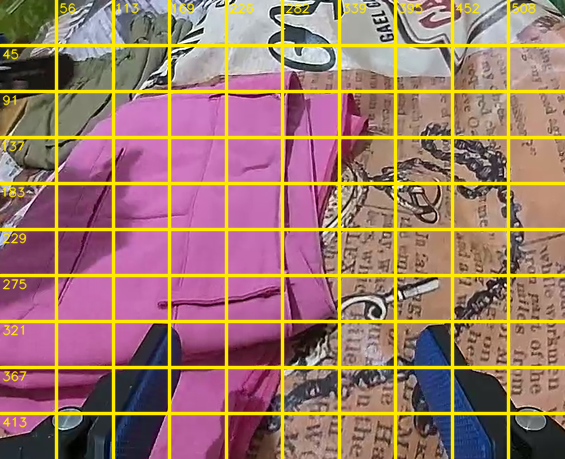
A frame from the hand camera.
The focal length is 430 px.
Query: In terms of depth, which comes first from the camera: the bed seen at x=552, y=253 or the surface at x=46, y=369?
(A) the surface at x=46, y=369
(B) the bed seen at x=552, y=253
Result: (A) the surface at x=46, y=369
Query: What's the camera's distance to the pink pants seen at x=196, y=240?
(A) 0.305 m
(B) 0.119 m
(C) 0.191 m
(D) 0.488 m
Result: (C) 0.191 m
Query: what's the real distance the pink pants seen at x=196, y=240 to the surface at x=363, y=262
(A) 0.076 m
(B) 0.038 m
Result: (A) 0.076 m
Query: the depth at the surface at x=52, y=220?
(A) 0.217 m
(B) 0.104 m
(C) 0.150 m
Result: (A) 0.217 m
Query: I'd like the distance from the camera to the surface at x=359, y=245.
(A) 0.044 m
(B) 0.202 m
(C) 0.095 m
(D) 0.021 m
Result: (B) 0.202 m
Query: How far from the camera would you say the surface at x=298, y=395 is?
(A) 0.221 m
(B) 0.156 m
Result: (B) 0.156 m
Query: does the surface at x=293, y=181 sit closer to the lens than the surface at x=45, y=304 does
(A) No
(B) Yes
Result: (A) No
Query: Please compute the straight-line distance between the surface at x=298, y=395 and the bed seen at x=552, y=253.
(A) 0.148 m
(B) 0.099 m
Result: (A) 0.148 m
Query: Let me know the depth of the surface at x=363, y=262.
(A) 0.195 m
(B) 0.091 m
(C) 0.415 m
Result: (A) 0.195 m
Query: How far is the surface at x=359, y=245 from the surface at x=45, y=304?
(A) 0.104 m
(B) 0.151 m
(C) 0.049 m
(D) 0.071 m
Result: (B) 0.151 m
